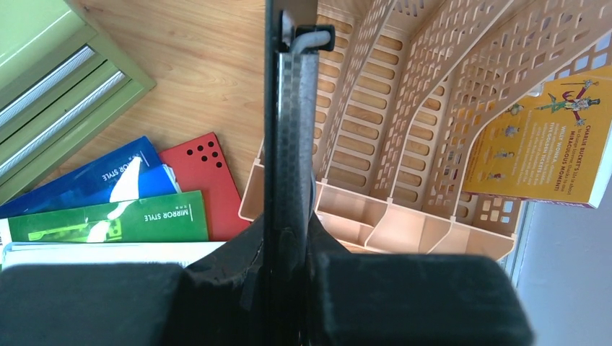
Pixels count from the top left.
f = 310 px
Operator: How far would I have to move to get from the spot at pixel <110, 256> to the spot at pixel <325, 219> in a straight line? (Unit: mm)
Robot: 274 millimeters
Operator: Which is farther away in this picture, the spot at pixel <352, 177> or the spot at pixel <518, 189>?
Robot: the spot at pixel <352, 177>
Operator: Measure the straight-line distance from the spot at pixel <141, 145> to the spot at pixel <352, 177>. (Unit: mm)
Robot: 287 millimeters
